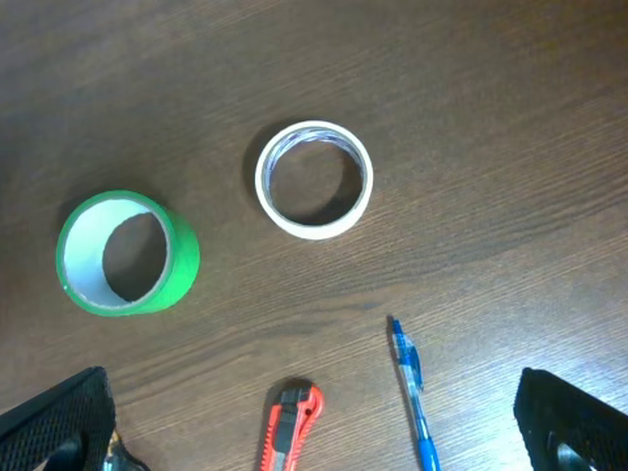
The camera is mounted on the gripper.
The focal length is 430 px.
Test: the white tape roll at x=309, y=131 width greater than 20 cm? No
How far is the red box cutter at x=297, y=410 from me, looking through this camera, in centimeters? ~31 cm
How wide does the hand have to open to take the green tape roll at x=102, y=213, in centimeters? ~10 cm
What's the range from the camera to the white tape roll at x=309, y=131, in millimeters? ~338 mm
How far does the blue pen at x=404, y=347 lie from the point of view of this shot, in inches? ~13 in
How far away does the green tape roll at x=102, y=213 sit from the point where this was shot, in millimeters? ~322 mm
